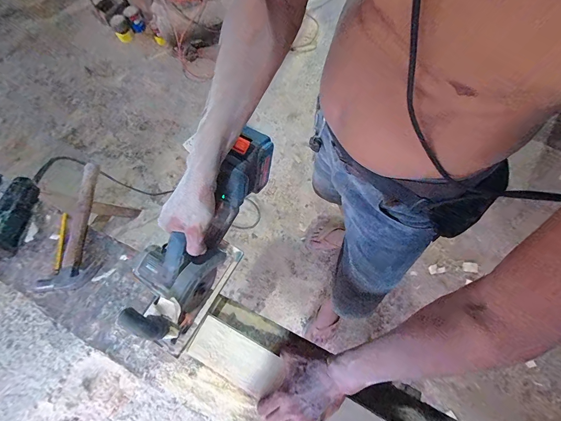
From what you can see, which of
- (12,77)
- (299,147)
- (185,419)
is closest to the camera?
(185,419)

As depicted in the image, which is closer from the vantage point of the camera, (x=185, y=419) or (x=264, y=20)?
(x=264, y=20)

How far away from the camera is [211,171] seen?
1.374 feet

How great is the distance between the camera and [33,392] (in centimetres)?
116.9

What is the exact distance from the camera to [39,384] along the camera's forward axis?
1180 millimetres

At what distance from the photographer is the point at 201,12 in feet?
5.392

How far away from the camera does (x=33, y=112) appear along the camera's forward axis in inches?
67.51

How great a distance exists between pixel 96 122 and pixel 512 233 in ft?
7.197

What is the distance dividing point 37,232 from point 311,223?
40.38 inches

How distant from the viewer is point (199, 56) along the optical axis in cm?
183.1

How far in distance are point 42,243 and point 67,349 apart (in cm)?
78.3

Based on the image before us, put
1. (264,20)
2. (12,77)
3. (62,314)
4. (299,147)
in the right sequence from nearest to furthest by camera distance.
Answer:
1. (264,20)
2. (62,314)
3. (299,147)
4. (12,77)

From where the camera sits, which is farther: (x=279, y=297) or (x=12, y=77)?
(x=12, y=77)

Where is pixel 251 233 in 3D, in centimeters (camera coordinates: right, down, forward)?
(-13.5, 11.1, 139.3)

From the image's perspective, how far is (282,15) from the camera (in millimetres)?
370

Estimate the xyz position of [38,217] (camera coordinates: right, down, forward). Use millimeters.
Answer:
(-618, 17, 752)

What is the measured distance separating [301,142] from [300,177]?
0.221 meters

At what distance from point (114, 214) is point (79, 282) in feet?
2.701

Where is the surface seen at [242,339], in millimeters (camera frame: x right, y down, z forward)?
(-72, 242, 550)

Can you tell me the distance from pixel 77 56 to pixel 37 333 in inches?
64.25

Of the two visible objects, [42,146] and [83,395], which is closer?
[83,395]

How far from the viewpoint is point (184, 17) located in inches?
64.13

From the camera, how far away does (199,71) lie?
179.0 cm
